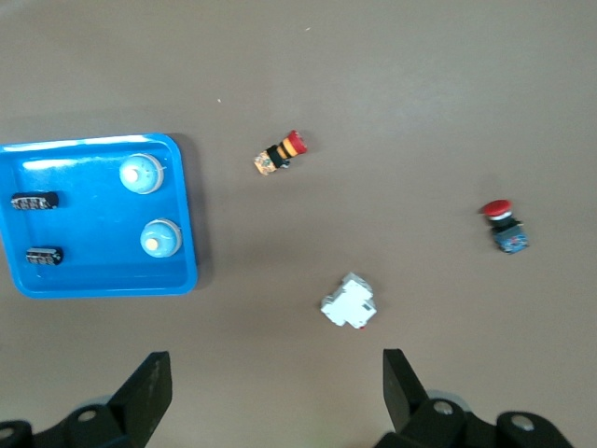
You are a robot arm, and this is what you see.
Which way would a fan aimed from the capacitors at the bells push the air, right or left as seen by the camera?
Right.
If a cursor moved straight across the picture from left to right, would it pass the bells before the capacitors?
No.
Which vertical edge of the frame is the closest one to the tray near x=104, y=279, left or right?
Left.
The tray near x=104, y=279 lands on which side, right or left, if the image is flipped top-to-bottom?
Left.
